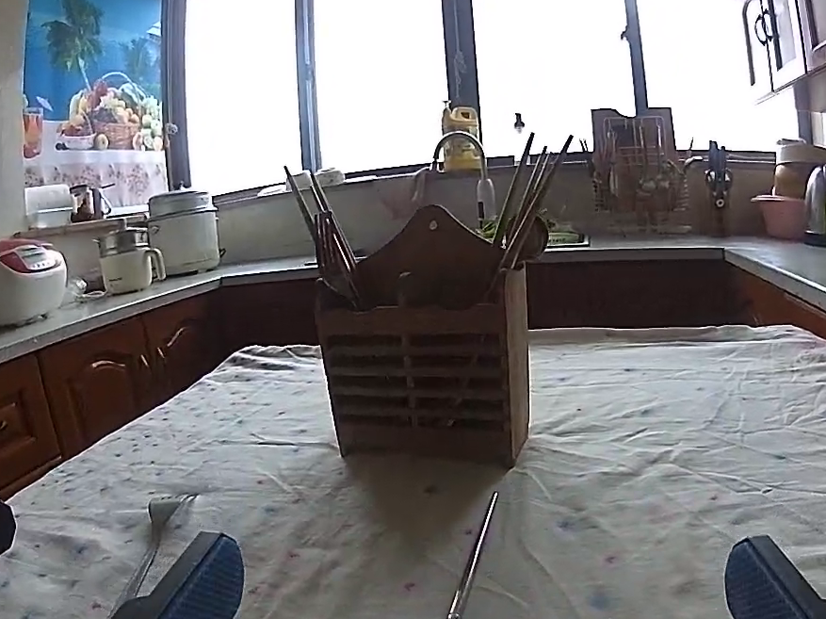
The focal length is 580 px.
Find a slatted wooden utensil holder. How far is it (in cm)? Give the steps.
Pixel: (429, 379)
Endpoints: (422, 208), (422, 454)
Span in pixels = 454 − 208 = 246 px
Real span ≈ 19.3 cm
Depth = focal length × real span ÷ span in pixels = 580 × 19.3 ÷ 246 = 45.5 cm
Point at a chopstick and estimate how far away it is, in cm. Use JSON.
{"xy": [470, 570], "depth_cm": 29.3}
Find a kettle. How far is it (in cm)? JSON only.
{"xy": [816, 234], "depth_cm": 136.2}
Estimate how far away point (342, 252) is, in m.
0.454
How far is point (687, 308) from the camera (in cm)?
140.0
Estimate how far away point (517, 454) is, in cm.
42.8
